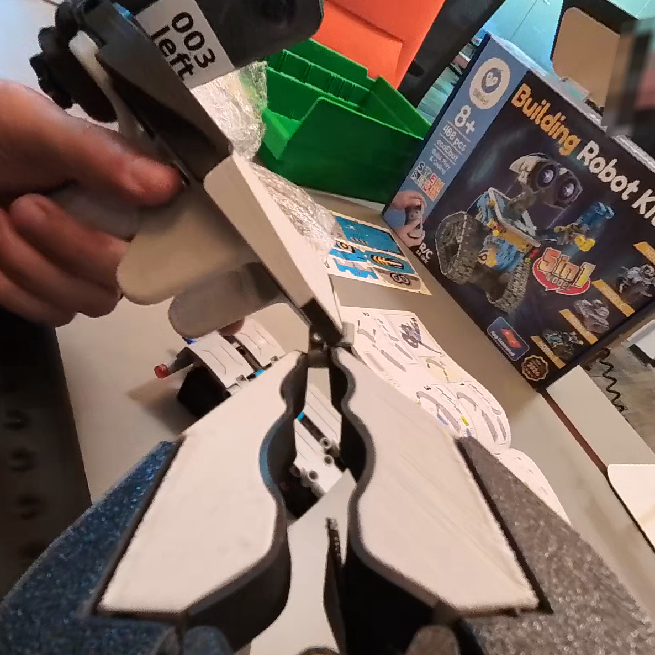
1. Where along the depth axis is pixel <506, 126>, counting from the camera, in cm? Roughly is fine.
52 centimeters.
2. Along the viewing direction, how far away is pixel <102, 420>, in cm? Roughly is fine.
23 centimeters.
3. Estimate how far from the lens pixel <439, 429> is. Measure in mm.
95 millimeters.
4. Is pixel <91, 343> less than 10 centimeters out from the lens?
No.
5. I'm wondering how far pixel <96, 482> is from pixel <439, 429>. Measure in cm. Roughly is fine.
18 centimeters.
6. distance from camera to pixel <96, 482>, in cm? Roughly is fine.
20 centimeters.
